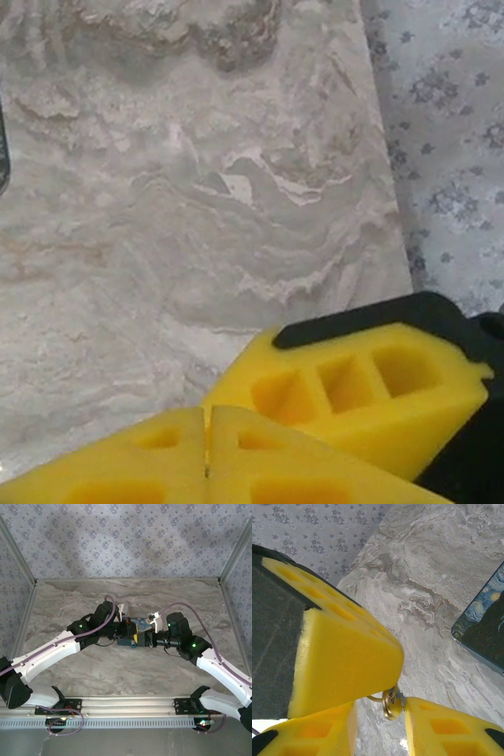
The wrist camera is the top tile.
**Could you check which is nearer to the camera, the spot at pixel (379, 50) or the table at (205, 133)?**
The table at (205, 133).

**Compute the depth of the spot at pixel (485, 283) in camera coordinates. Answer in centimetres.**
Around 68.4 centimetres.

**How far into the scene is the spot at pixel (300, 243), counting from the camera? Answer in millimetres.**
Around 526 millimetres.

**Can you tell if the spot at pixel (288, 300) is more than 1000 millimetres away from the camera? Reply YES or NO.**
NO.

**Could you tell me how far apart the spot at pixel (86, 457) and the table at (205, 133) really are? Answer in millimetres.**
Around 386 millimetres.

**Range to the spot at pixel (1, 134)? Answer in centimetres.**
Around 24.7 centimetres.

